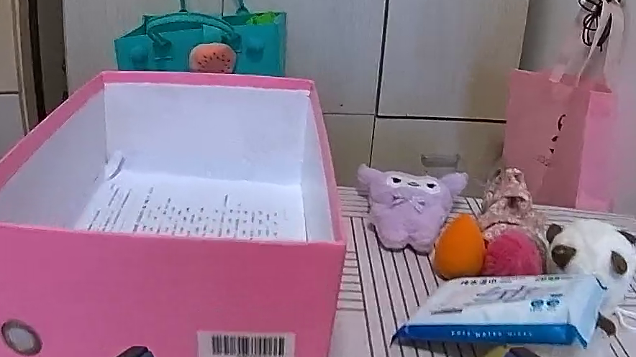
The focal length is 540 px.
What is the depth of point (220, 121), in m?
0.493
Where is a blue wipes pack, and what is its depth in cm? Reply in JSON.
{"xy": [504, 311], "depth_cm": 30.5}
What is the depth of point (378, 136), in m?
1.244
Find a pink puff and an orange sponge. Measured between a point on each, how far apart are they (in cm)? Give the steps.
Pink puff: at (515, 253), depth ≈ 37.1 cm
Orange sponge: at (459, 246), depth ≈ 39.7 cm
Offset across the image ≈ 3.6 cm
Depth offset = 39.7 - 37.1 = 2.6 cm
Distance = sqrt(offset across the image^2 + depth offset^2) = sqrt(3.6^2 + 2.6^2) = 4.4 cm
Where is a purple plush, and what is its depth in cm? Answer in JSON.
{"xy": [411, 207], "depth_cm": 45.0}
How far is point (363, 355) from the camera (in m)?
0.337
